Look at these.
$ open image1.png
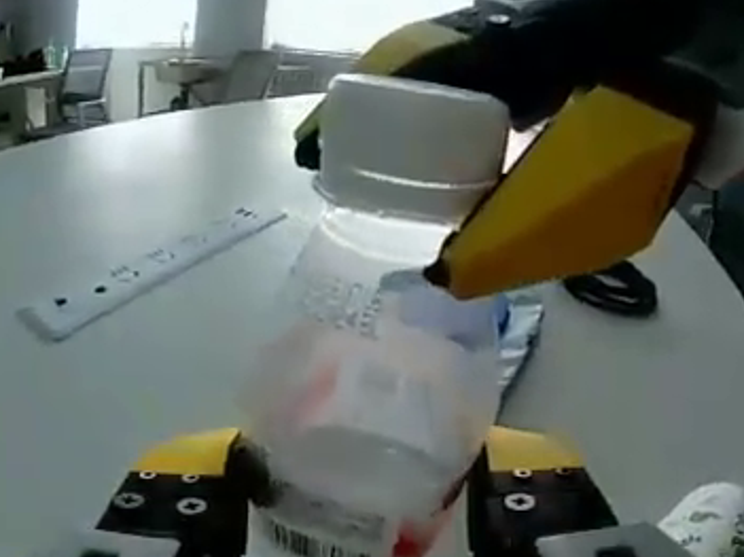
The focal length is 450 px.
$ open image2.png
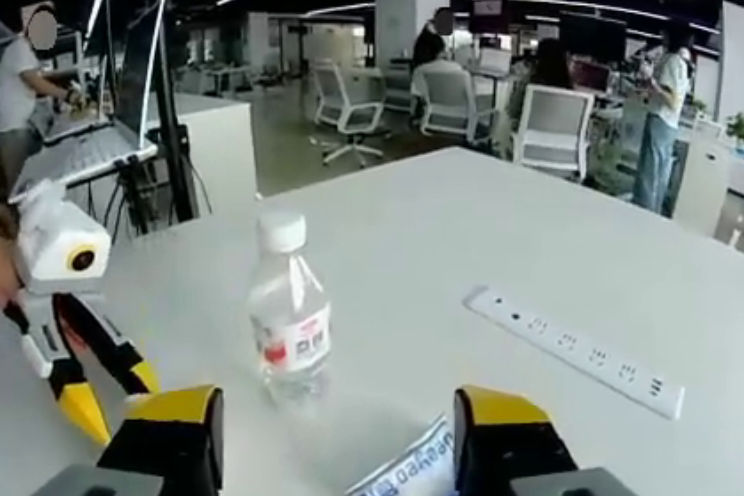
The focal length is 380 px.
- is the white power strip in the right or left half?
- right
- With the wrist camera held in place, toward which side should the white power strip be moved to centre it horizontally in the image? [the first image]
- right
